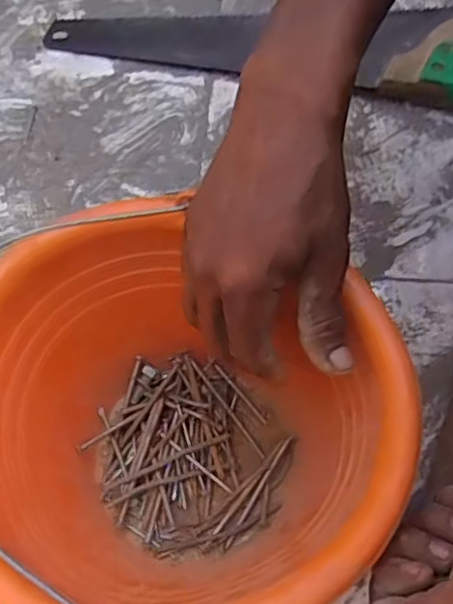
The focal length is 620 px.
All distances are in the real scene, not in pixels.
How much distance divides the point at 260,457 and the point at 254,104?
0.861 ft

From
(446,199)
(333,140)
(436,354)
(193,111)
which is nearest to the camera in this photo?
(333,140)

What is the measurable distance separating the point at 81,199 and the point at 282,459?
0.308 metres

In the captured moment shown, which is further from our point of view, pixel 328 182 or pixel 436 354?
pixel 436 354

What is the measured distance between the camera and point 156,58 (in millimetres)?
665

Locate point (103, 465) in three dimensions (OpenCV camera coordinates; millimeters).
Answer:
(-94, 125, 462)

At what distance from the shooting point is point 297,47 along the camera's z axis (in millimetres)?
304

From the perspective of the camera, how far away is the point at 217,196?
1.054 ft

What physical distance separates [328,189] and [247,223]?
0.041 metres

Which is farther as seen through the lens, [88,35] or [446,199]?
[88,35]

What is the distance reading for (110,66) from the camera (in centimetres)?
66.4

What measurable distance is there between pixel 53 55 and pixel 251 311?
0.488 meters

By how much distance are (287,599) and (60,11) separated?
0.657m

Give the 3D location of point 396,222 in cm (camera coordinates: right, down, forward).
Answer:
(14.8, -6.9, 56.6)

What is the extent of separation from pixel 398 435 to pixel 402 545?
0.056m

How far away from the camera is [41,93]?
651 millimetres

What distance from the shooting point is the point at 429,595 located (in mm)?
268

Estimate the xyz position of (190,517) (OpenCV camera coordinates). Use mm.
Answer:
(-27, 158, 445)

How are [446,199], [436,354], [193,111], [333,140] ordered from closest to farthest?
[333,140] < [436,354] < [446,199] < [193,111]

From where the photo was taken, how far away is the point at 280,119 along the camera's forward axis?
0.301 meters

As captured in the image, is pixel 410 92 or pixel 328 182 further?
pixel 410 92

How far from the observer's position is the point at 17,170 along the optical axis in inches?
23.90

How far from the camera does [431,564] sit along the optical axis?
11.84 inches
